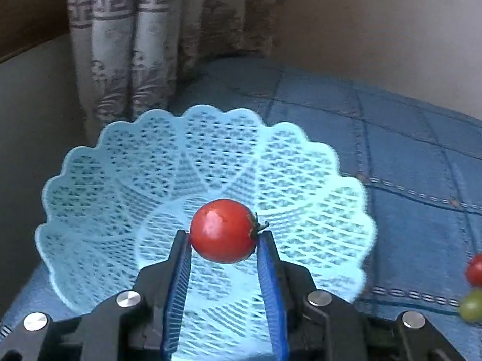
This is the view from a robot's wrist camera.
Give me the width of the red tomato at pixel (x=223, y=229), please.
a. 1.0 centimeters
b. 1.6 centimeters
c. 0.6 centimeters
d. 2.6 centimeters
d
Please tell me the depth of the red tomato at pixel (x=223, y=229) as seen from the camera.
a. 23.8 centimeters
b. 11.4 centimeters
c. 103.5 centimeters
d. 49.6 centimeters
b
Depth to the blue checked cloth, please.
a. 31.2 centimeters
b. 62.5 centimeters
a
